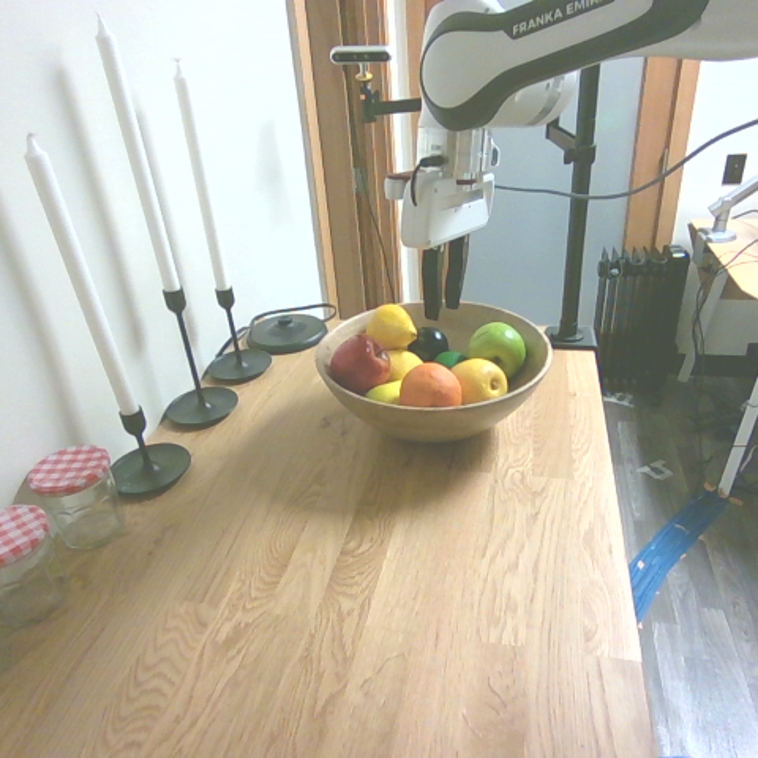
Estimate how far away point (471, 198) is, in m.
0.771
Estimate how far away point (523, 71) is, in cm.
52.3
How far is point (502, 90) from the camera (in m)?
0.541
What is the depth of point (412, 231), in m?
0.678
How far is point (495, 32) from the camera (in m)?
0.527
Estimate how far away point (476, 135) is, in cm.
68.5
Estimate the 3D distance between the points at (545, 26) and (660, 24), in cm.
8.9
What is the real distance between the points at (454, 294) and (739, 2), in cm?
44.0
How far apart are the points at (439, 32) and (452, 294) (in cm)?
33.5
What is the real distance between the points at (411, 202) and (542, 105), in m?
0.162
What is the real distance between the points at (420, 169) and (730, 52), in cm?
29.6
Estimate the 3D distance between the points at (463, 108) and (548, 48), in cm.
8.8
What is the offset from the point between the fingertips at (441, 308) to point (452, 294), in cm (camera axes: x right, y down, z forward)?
1.6, -2.1, 1.6
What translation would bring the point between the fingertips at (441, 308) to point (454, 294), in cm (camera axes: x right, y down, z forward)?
1.8, -2.1, 1.5
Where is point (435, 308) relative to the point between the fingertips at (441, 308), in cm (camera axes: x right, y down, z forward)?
-1.1, 0.4, -3.6
